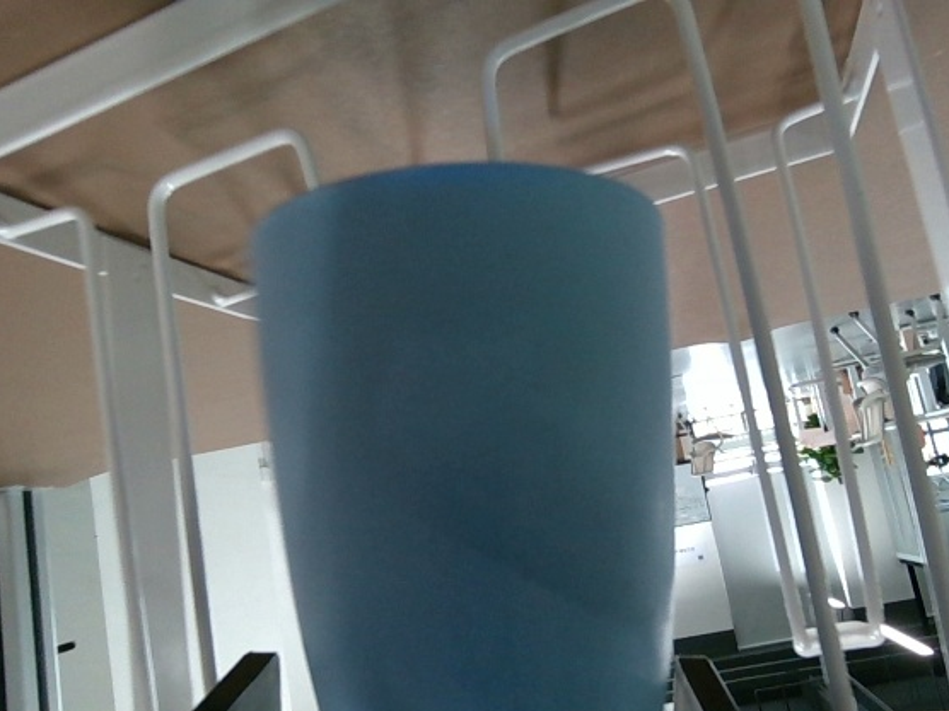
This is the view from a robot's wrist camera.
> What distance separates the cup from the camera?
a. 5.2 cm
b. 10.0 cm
b. 10.0 cm
